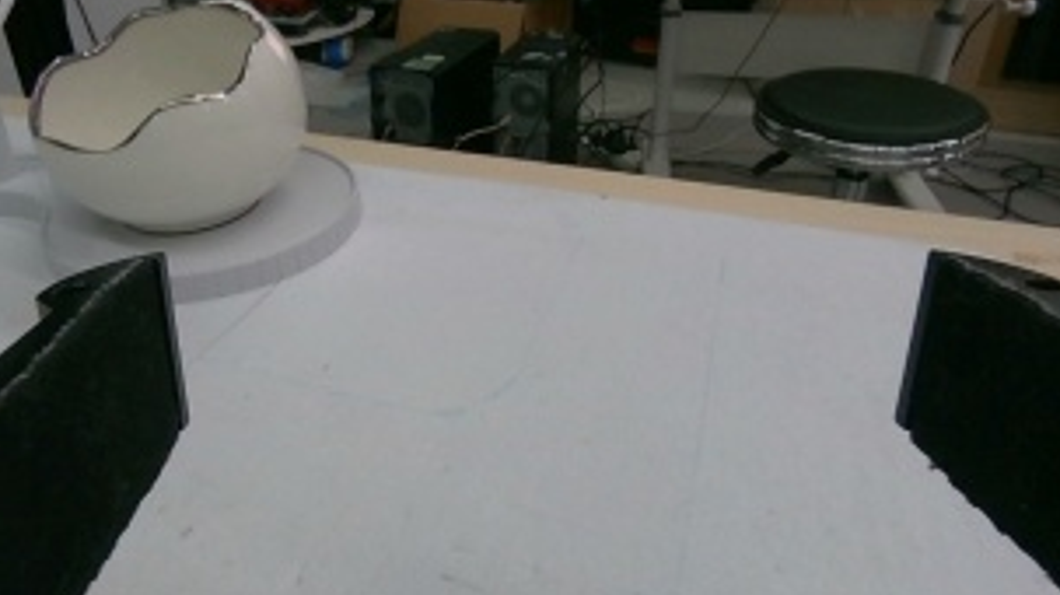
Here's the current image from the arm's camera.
Operator: The white bowl located at (173, 110): how wide?
Robot: 12.6 cm.
